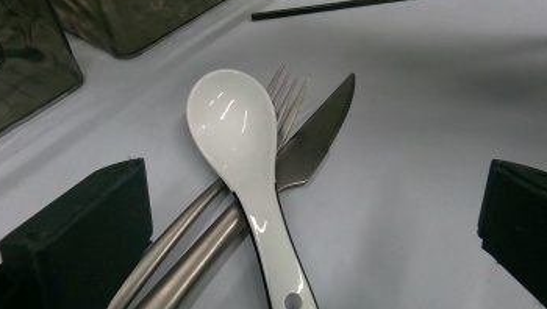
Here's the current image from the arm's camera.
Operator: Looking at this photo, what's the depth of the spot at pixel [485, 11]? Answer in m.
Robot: 0.291 metres.
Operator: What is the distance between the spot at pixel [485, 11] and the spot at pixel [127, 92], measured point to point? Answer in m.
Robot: 0.303 metres.
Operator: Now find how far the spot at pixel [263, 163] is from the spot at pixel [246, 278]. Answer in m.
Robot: 0.050 metres.
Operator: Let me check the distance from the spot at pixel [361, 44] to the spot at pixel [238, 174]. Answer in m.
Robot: 0.154 metres.
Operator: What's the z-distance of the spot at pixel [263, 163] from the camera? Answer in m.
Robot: 0.154 metres.
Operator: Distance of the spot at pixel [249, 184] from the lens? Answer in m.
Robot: 0.145 metres.
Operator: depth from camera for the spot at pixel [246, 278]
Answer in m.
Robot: 0.133 metres.
